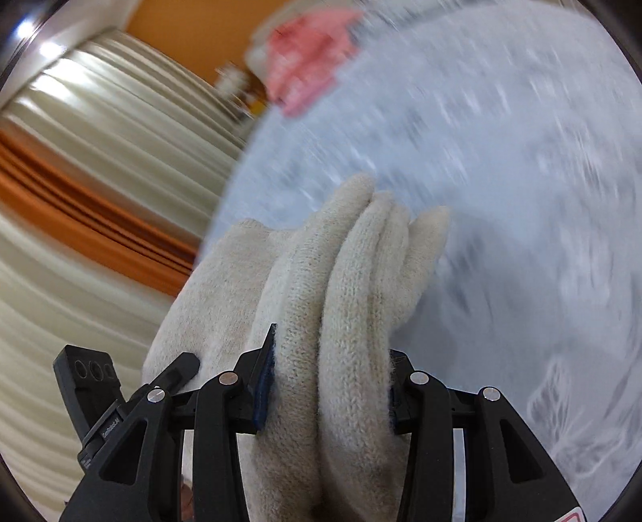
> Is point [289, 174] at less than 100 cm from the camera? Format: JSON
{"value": true}
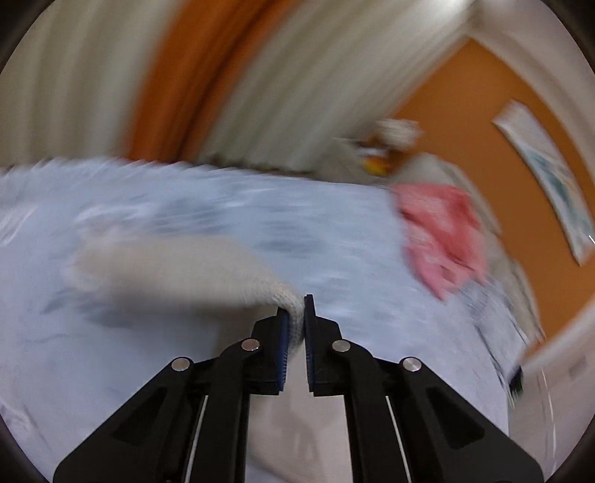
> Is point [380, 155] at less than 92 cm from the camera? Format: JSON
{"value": false}
